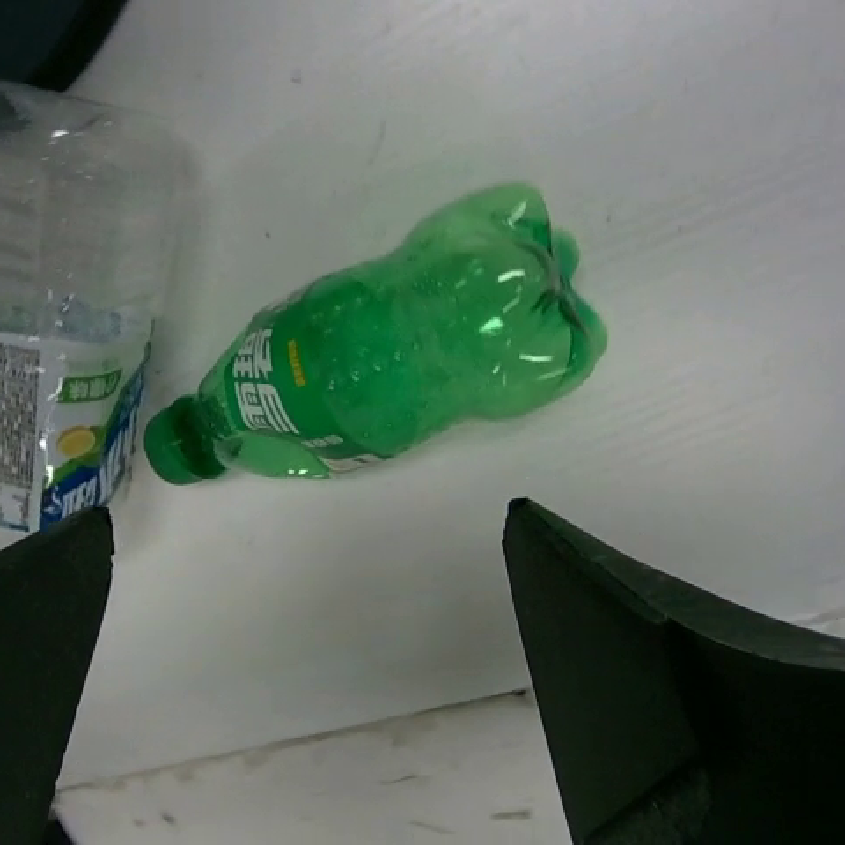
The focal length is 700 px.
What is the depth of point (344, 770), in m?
0.31
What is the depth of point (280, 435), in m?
0.20
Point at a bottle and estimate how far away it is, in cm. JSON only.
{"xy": [467, 324], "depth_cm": 17.7}
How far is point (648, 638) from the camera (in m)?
0.08
